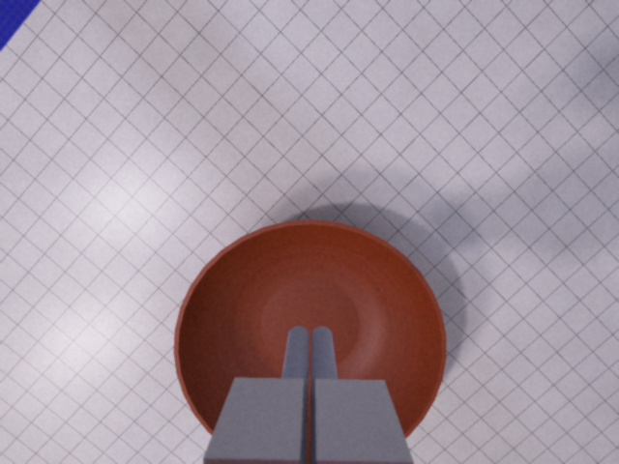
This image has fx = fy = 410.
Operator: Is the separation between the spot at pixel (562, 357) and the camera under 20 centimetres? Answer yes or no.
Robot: No.
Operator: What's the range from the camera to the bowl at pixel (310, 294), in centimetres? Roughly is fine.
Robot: 31 centimetres.
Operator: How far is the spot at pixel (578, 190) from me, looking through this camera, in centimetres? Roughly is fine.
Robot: 30 centimetres.
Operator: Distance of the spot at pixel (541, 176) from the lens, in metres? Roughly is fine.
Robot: 0.30 metres.
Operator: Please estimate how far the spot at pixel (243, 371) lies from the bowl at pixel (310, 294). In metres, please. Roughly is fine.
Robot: 0.08 metres.
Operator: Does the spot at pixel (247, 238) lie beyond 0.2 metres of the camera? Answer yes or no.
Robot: Yes.
